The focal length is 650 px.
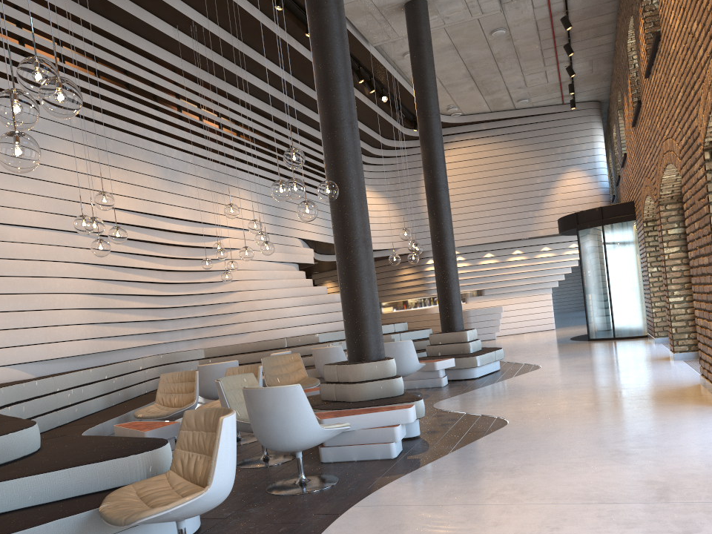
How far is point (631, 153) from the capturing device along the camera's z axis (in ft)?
42.4

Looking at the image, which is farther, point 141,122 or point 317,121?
point 317,121

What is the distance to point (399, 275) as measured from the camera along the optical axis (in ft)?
65.4

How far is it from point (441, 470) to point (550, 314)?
16035mm

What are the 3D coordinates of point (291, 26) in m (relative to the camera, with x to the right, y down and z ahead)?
(-1.06, -3.89, 11.10)

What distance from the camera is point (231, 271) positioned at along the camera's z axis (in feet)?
31.5

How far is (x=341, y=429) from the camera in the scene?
455 cm

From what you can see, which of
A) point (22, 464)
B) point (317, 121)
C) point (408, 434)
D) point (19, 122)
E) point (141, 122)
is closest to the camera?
point (19, 122)

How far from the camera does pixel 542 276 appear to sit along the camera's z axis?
19.7 m

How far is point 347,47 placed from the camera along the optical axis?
6626 millimetres

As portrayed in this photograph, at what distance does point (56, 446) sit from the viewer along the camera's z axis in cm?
413

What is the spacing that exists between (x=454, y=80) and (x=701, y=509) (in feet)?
43.5

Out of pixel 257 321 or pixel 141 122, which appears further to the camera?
pixel 257 321

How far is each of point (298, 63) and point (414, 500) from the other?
984cm

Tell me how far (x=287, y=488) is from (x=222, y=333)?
6.74m

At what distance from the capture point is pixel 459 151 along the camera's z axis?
1856 cm

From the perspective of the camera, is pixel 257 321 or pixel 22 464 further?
pixel 257 321

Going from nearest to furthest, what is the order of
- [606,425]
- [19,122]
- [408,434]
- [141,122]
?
[19,122]
[606,425]
[408,434]
[141,122]

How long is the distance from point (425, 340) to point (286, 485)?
7.61 metres

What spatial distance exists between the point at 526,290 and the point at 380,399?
14.4 m

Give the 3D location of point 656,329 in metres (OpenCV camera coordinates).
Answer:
(5.43, 1.14, 11.78)

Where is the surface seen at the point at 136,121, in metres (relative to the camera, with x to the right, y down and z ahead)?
(-3.00, -1.98, 9.19)

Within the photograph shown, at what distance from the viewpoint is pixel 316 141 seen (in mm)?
15428
